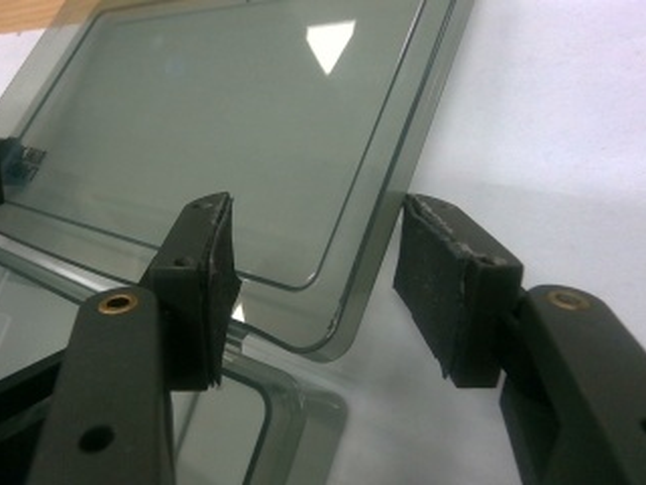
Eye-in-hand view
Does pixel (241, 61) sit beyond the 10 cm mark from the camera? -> yes
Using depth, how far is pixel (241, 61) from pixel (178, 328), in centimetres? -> ~12.9 cm
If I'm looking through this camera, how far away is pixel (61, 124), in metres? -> ~0.211 m
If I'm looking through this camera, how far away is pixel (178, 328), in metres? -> ~0.074 m
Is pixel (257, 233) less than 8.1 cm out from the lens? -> no
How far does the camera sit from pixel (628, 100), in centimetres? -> ~11.0 cm
